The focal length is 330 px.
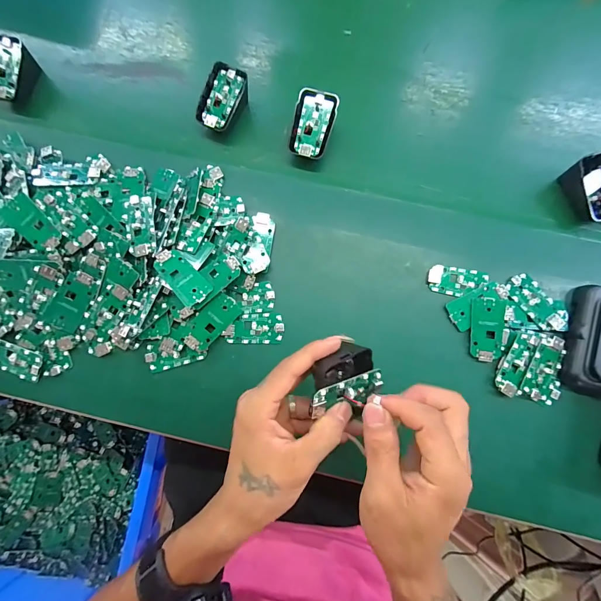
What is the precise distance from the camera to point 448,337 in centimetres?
34.9

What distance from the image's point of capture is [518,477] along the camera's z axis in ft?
1.08

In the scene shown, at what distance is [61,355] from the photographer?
343mm

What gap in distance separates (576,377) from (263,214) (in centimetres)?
35.3

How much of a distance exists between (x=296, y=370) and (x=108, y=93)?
1.410 feet

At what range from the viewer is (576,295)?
348 millimetres

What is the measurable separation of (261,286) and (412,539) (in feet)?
0.81

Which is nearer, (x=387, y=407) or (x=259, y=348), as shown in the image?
(x=387, y=407)

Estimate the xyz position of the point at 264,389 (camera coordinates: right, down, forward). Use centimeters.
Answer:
(-2.5, 6.3, 23.6)

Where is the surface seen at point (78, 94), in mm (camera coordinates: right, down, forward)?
(-278, -258, 418)

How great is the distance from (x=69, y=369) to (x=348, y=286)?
30.5cm

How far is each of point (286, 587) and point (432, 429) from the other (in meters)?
0.27

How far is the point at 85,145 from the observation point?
0.39 meters

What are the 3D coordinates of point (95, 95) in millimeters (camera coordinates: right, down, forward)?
(-256, -256, 417)

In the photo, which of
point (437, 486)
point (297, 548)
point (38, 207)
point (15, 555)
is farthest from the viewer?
point (15, 555)

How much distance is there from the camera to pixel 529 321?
344mm

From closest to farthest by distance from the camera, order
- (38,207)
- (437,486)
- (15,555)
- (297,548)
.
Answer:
(437,486), (38,207), (297,548), (15,555)

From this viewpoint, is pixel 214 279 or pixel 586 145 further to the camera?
pixel 586 145

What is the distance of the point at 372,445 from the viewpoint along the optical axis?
0.752 ft

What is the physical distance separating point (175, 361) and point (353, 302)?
196 millimetres

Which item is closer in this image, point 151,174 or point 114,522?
point 151,174

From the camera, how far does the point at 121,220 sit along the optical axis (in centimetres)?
34.6

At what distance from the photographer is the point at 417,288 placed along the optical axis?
1.171 ft
